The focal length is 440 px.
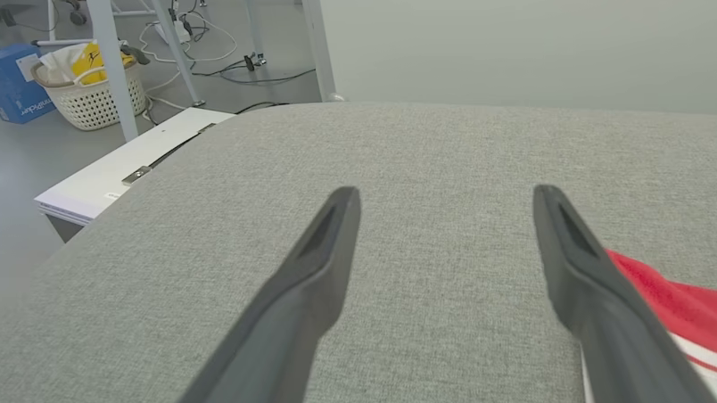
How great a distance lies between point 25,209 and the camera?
1.155 metres

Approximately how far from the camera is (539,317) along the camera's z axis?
0.702 ft

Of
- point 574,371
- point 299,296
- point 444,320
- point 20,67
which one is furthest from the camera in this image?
point 20,67

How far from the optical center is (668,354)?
0.194 feet

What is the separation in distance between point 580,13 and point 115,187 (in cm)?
75.7

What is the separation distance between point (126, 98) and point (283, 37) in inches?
36.78

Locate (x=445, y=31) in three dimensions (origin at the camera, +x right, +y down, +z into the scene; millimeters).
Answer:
(128, -251, 613)

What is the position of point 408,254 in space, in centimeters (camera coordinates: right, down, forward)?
(3.1, 3.2, 26.4)

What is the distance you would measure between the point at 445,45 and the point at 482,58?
60 mm

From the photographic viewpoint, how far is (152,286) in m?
0.289

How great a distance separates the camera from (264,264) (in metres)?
0.284

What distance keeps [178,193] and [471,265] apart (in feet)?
0.813

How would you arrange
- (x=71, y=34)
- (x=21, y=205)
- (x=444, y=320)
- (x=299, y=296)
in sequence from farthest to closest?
1. (x=71, y=34)
2. (x=21, y=205)
3. (x=444, y=320)
4. (x=299, y=296)

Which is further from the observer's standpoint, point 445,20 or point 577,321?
point 445,20

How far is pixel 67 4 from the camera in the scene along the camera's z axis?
2427 millimetres

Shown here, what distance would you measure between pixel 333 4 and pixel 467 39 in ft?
0.693

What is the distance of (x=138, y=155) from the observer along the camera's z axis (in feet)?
2.758

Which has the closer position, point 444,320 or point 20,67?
point 444,320

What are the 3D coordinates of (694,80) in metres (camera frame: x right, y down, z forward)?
(0.460, -0.165, 0.518)

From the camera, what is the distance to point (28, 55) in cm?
145.3

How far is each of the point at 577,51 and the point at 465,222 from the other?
43.0cm

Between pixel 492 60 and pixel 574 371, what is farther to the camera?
pixel 492 60

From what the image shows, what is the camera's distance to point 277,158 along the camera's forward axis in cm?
38.6
